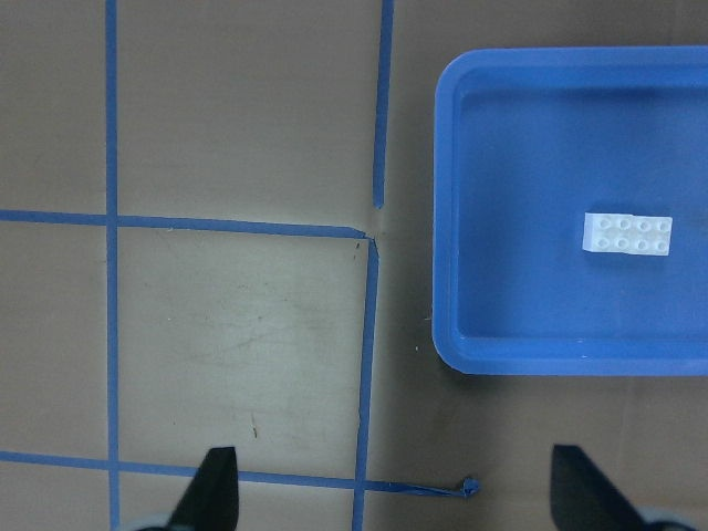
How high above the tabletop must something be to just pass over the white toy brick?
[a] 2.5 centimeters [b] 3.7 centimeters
a
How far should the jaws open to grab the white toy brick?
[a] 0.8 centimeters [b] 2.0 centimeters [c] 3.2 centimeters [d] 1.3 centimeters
c
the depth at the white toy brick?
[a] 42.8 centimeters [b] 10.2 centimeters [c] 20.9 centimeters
a
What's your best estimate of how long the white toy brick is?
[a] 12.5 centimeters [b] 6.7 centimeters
b
